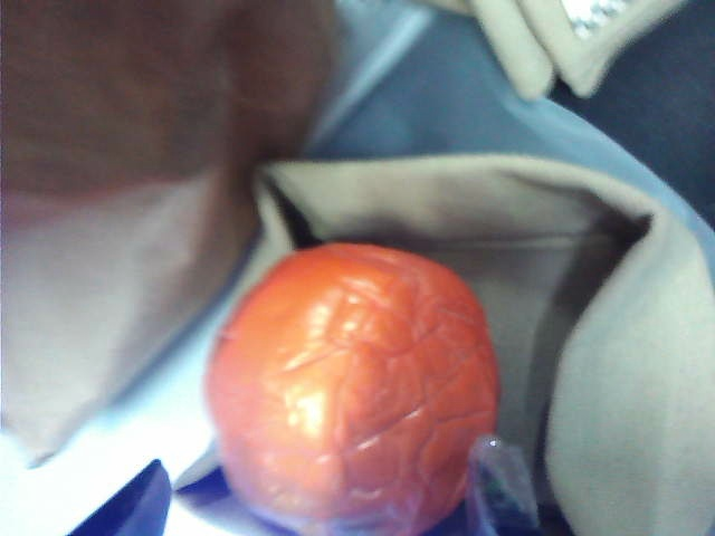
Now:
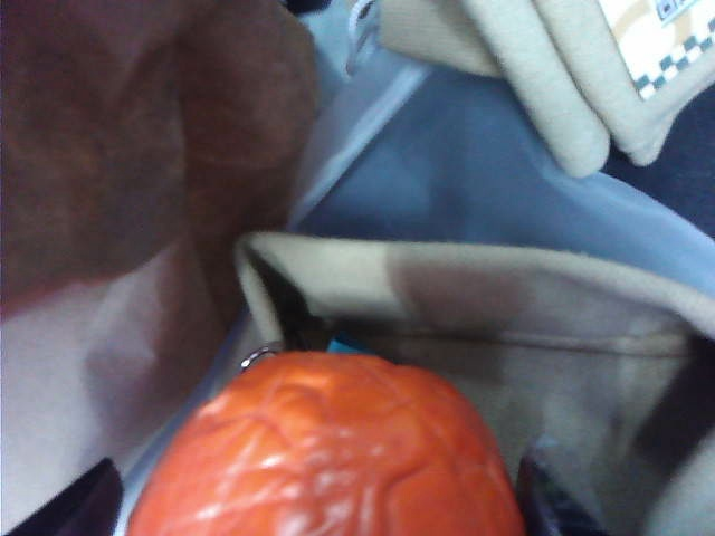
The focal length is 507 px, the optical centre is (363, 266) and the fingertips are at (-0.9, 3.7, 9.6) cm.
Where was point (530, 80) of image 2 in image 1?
[492, 17]
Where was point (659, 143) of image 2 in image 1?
[594, 78]
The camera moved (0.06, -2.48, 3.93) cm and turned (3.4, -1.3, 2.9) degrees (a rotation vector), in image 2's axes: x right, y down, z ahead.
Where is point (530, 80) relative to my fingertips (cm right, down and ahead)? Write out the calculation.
Match in image 1: (492, 17)
Lens distortion: small
Corrected for the turn = (492, 17) rotated by (-3.4, 1.3, -2.9) degrees = (489, 46)
Disparity in x = 489 - 530 = -41 px
Pixels from centre = 489 - 363 = 126 px
Depth = (focal length · move right - pixels from centre · move ahead) / disparity = (507 · 0.06 - 126 · 3.93) / (-41) = (30.42 - 495.18) / (-41) = -464.76 / (-41) = 11.3 cm
Right of the camera = (x - centre x) · depth / focal length = (530 - 363) · 11.3 / 507 = 3.7 cm
Down from the camera = (y - centre y) · depth / focal length = (80 - 266) · 11.3 / 507 = -4.1 cm
Offset = (right, down, depth) - fingertips = (3.7, -4.1, 11.3) - (-0.9, 3.7, 9.6) = (4.6, -7.8, 1.7) cm
Would closing now pinch that exact spot? no
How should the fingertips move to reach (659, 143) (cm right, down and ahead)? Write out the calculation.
Match in image 1: (594, 78)
Lens distortion: small
Corrected for the turn = (594, 78) rotated by (-3.4, 1.3, -2.9) degrees = (594, 98)
Disparity in x = 594 - 659 = -65 px
Pixels from centre = 594 - 363 = 231 px
Depth = (focal length · move right - pixels from centre · move ahead) / disparity = (507 · 0.06 - 231 · 3.93) / (-65) = (30.42 - 907.83) / (-65) = -877.41 / (-65) = 13.5 cm
Right of the camera = (x - centre x) · depth / focal length = (659 - 363) · 13.5 / 507 = 7.9 cm
Down from the camera = (y - centre y) · depth / focal length = (143 - 266) · 13.5 / 507 = -3.3 cm
Offset = (right, down, depth) - fingertips = (7.9, -3.3, 13.5) - (-0.9, 3.7, 9.6) = (8.8, -7.0, 3.9) cm
Would closing now pinch that exact spot? no
